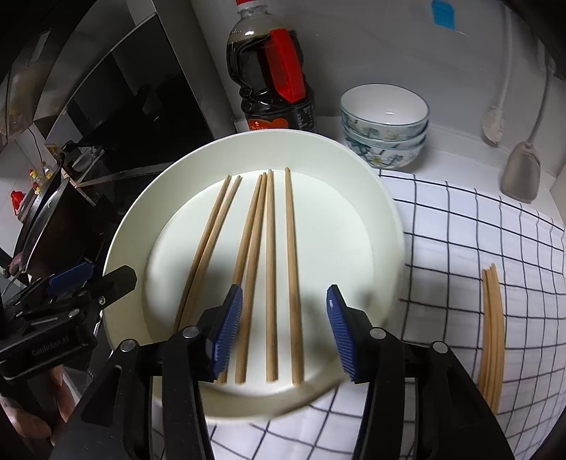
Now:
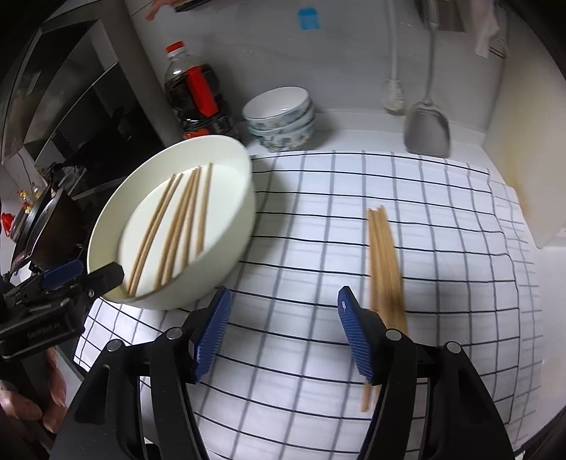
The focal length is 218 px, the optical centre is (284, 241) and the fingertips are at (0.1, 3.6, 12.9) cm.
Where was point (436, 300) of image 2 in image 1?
[521, 368]
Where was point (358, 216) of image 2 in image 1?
[474, 275]
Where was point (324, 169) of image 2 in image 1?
[439, 206]
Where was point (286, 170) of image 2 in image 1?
[398, 199]
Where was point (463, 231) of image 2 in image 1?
[545, 294]
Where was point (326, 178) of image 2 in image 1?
[440, 219]
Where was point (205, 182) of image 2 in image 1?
[285, 195]
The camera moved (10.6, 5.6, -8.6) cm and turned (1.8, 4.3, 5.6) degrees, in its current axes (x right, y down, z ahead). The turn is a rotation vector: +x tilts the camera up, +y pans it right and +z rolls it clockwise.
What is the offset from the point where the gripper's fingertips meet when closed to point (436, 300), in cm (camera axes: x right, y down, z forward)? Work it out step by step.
Match in image 1: (521, 368)
Lens distortion: too large to triangulate
Estimated depth ≈ 19.4 cm
Right of the camera ≈ 17.0 cm
Down from the camera ≈ 6.6 cm
Offset = (right, down, depth) - fingertips = (17.0, 6.6, 19.4) - (0.1, 3.6, 12.9) = (16.9, 3.0, 6.5) cm
Between the fingers? no
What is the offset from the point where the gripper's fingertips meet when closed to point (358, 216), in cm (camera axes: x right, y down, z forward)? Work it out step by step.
Match in image 1: (474, 275)
Lens distortion: too large to triangulate
Estimated depth ≈ 27.1 cm
Right of the camera ≈ 9.7 cm
Down from the camera ≈ -3.2 cm
Offset = (right, down, depth) - fingertips = (9.7, -3.2, 27.1) - (0.1, 3.6, 12.9) = (9.6, -6.8, 14.2) cm
Between the fingers? no
